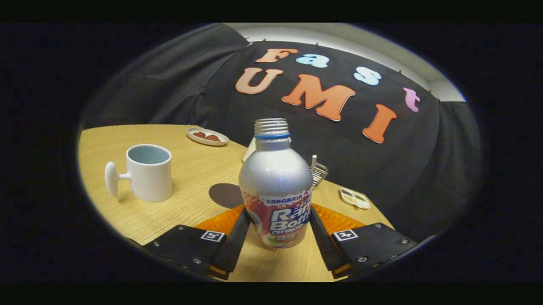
Please check if the silver aluminium bottle's width goes beyond 4.5cm. (Y/N)
=> Y.
Work out which of the small dish and the wooden table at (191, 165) is closer to the camera.
=> The wooden table.
What is the depth value of the silver aluminium bottle? Answer in cm. Roughly is fine.
=> 9cm.
camera to the dark round coaster distance pls
Answer in cm. Roughly is fine.
=> 28cm.
